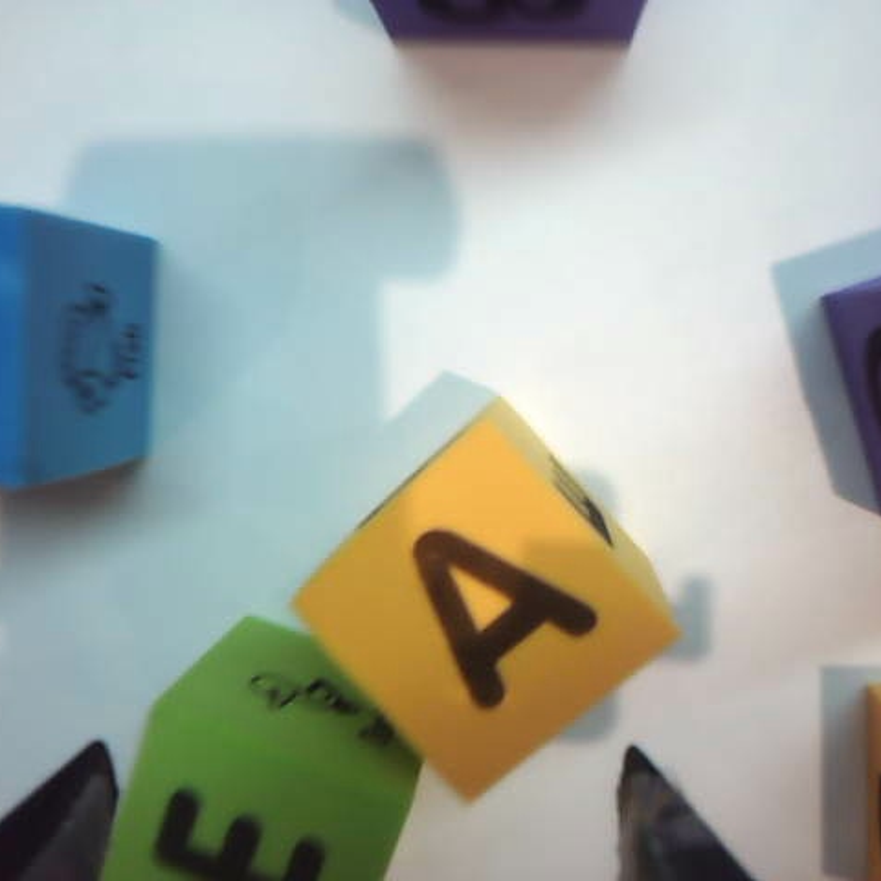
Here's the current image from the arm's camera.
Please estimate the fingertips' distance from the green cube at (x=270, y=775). 6.6 centimetres
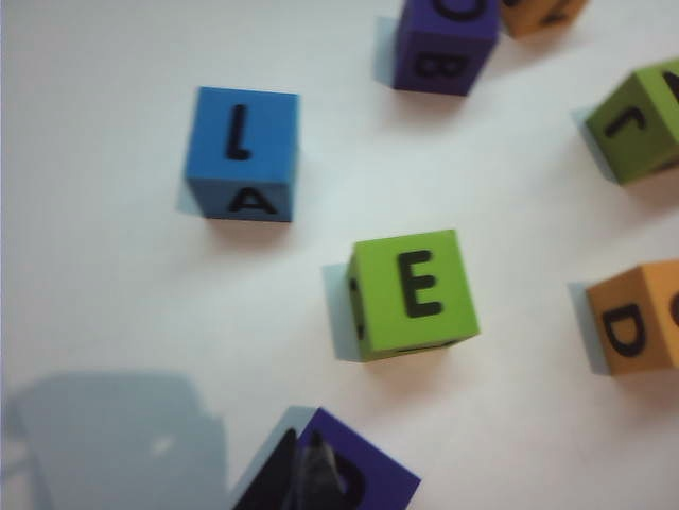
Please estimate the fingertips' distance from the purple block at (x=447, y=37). 24.3 centimetres
